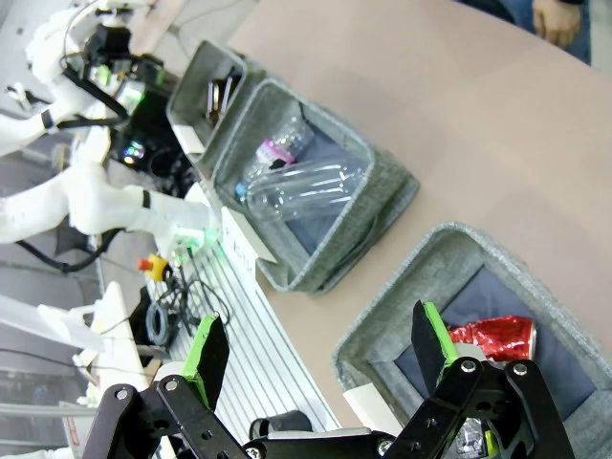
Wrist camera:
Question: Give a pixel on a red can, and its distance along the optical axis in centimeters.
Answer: x=492, y=338, 29.6 cm

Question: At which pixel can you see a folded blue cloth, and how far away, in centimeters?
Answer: not in this picture

